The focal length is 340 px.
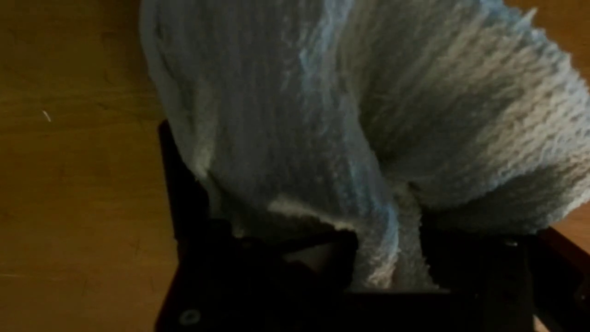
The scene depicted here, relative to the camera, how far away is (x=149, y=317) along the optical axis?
1.042 ft

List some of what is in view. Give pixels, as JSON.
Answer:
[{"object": "towel", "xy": [276, 115]}]

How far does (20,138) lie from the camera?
0.267 metres

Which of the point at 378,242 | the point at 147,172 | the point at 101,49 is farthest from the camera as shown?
the point at 147,172

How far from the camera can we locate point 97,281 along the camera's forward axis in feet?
1.005

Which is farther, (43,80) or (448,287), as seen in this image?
(43,80)

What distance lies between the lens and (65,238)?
11.56 inches

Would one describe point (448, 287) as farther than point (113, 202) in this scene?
No

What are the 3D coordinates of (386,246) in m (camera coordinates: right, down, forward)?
(0.031, 0.027, 0.118)

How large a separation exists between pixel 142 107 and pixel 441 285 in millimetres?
241

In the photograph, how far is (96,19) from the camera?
0.241 metres

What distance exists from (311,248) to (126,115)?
0.210 metres

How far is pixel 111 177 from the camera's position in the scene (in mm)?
277

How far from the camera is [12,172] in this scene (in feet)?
0.906

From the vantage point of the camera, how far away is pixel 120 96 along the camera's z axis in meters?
0.257

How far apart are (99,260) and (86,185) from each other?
0.071 meters

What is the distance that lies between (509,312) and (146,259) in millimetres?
291

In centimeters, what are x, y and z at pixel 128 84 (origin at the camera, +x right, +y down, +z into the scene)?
(-12.6, -6.3, 25.4)
